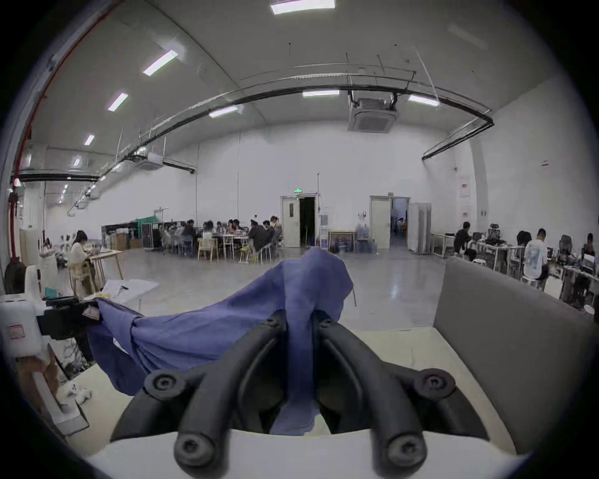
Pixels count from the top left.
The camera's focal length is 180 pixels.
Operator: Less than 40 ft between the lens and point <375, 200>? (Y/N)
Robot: Y
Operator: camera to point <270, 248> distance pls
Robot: 16.9 ft
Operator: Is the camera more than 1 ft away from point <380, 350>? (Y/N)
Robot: Y
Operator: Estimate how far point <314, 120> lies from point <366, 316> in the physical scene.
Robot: 24.5 ft
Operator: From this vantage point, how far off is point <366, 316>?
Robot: 6.8 ft
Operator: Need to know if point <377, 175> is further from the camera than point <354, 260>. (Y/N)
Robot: Y
